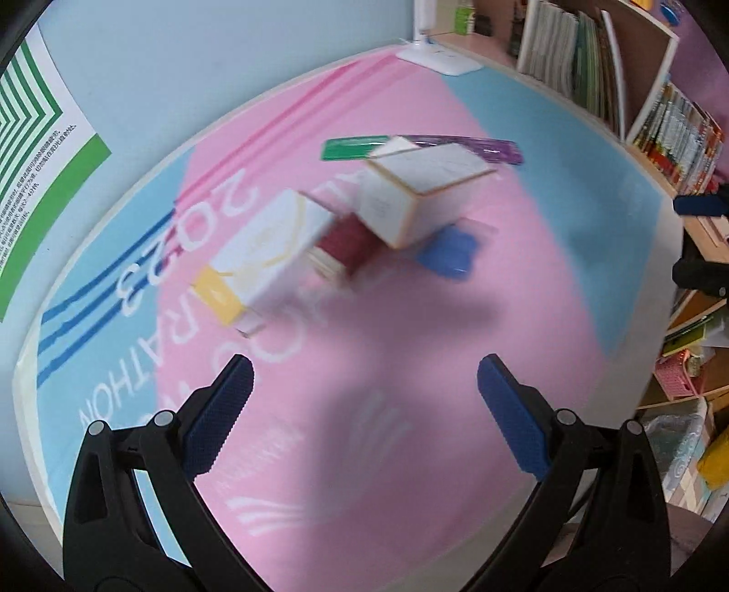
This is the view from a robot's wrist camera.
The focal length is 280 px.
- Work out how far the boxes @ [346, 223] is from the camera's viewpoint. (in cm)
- 21.3 centimetres.
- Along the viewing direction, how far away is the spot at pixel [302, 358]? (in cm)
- 20.4 centimetres.
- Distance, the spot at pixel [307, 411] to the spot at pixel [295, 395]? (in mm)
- 15 millimetres.
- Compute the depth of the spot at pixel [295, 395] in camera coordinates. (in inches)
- 7.6 inches.
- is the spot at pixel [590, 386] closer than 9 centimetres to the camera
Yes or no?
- No.
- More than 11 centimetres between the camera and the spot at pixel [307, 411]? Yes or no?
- Yes.
